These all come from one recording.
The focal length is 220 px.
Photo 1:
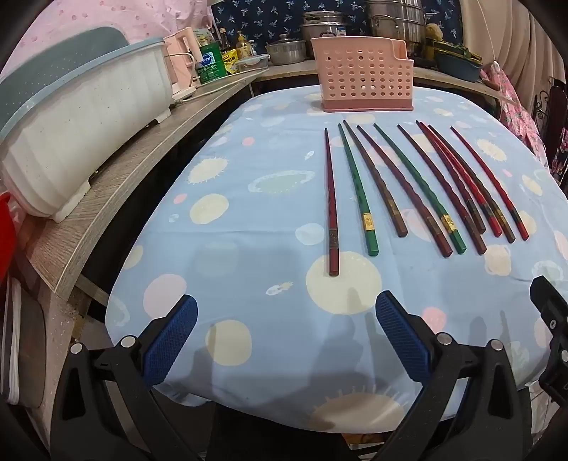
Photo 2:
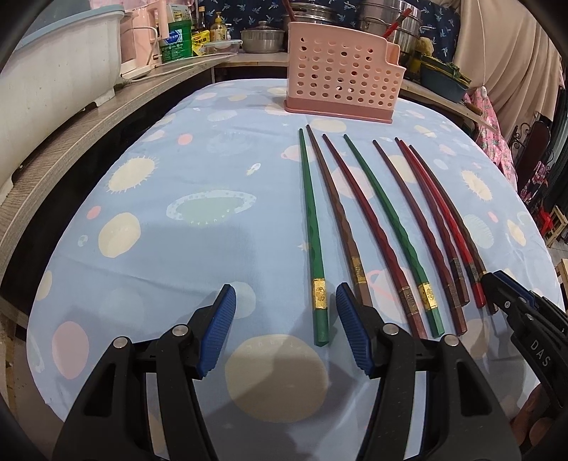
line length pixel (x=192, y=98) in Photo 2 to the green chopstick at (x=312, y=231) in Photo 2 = 39.1 centimetres
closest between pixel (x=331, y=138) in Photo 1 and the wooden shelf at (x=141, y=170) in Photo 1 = The wooden shelf at (x=141, y=170) in Photo 1
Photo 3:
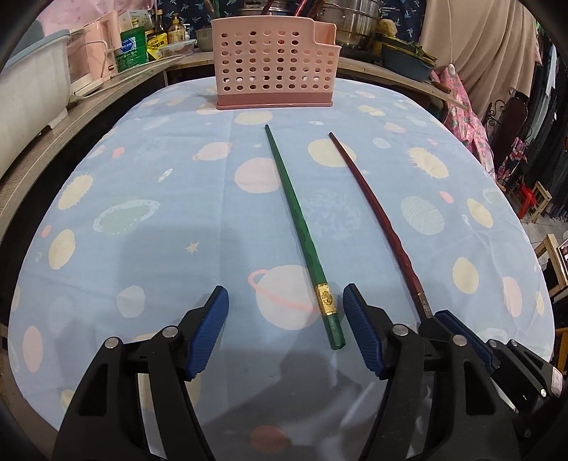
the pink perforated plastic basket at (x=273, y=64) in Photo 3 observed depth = 23.8 centimetres
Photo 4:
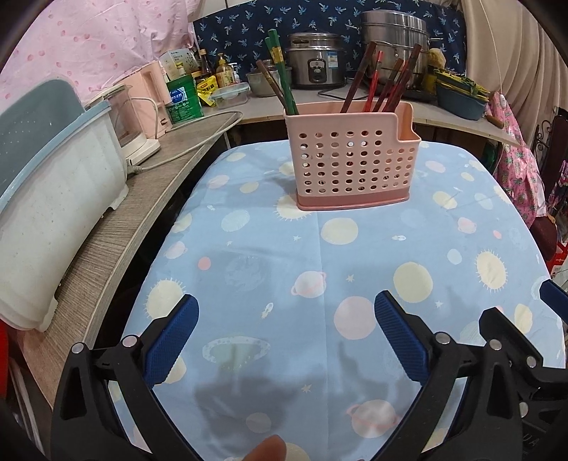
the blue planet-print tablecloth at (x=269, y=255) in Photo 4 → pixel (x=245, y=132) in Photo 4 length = 51.2 centimetres
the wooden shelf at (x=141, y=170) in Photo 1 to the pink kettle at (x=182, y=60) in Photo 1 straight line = 57.4 centimetres
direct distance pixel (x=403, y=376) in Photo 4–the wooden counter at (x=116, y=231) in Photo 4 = 41.9 centimetres
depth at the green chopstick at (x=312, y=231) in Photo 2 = 15.4 centimetres
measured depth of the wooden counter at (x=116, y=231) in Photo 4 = 26.9 centimetres
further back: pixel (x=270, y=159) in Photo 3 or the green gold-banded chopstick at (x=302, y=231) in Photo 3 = Pixel (x=270, y=159) in Photo 3
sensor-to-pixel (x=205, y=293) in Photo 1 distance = 16.2 centimetres
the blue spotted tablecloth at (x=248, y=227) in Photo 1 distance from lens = 20.1 centimetres
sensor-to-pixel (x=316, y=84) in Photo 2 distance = 26.3 centimetres
